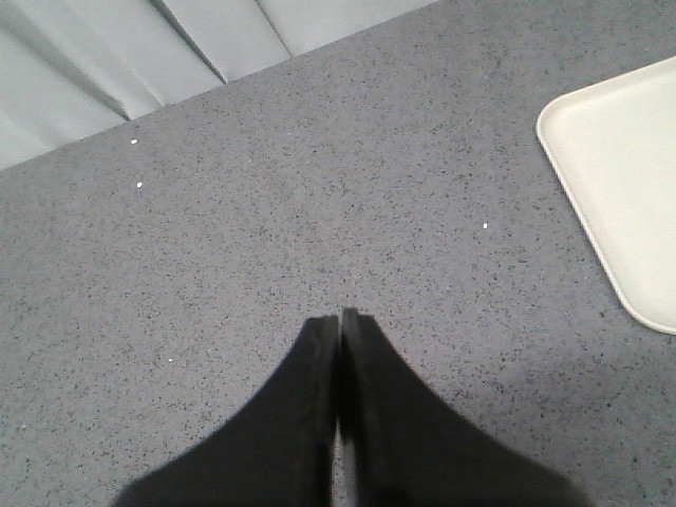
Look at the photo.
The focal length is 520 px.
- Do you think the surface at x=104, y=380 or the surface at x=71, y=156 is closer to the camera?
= surface at x=104, y=380
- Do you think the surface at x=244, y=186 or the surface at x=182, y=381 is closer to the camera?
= surface at x=182, y=381
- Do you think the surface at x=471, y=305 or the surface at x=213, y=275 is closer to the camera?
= surface at x=471, y=305
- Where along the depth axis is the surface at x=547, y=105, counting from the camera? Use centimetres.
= 44.7
